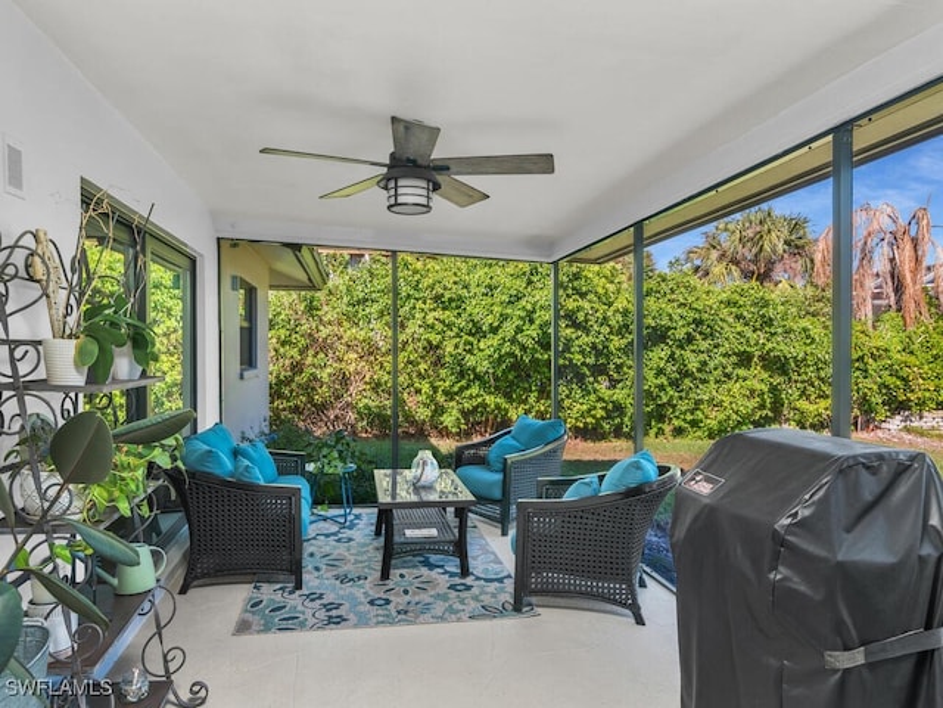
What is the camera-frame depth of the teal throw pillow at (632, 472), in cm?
326.2
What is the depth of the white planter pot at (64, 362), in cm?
184.5
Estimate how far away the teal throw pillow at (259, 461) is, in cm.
420.3
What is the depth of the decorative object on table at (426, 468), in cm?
421.1
